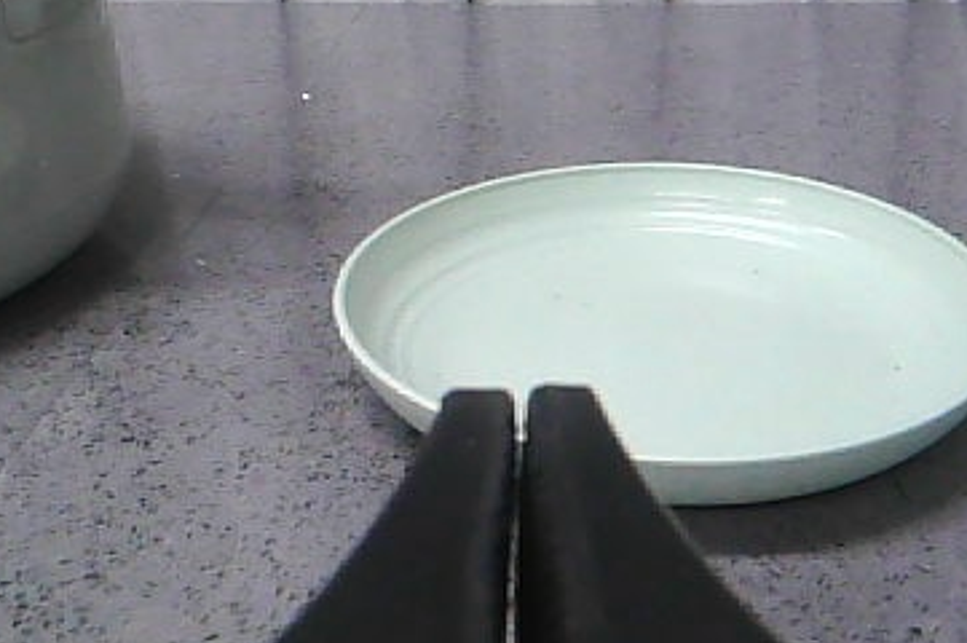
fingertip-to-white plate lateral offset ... 8.2 centimetres right
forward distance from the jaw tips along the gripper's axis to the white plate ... 26.1 centimetres
